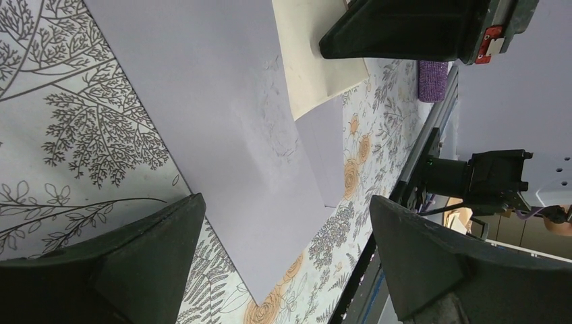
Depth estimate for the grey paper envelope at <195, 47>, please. Around 0.140m.
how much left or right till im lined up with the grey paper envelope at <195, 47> Left 0.042m.
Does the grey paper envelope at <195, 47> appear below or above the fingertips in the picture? Above.
